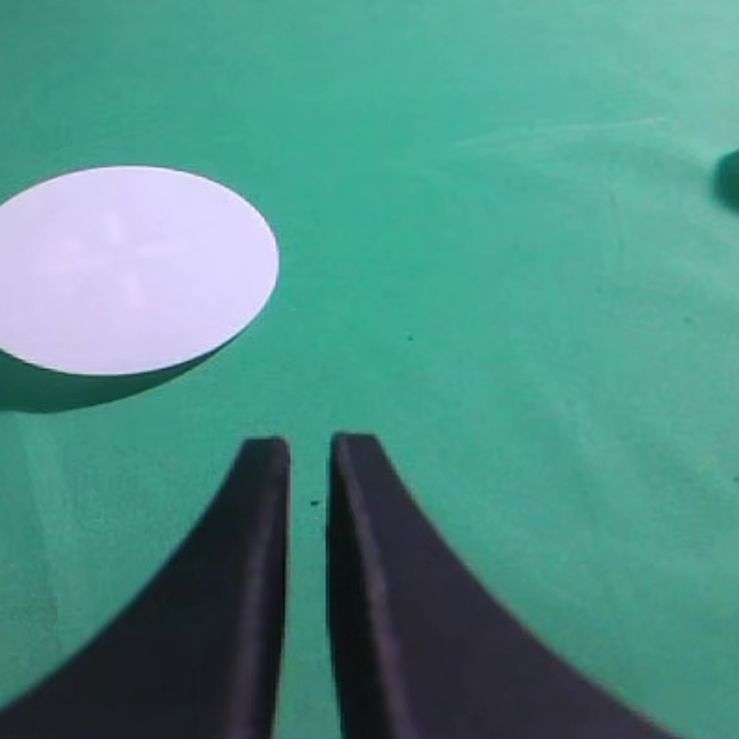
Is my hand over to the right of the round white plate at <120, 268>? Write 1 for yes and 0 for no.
1
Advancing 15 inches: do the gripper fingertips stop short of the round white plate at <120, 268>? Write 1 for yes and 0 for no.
0
